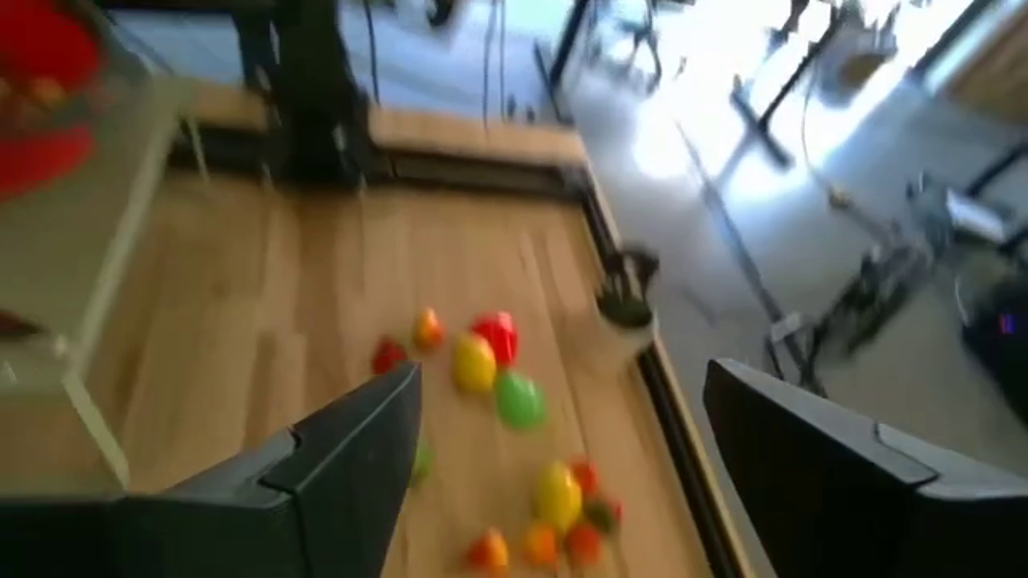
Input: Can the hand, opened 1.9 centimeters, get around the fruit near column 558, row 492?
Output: no
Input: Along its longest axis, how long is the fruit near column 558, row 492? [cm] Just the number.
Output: 5.5
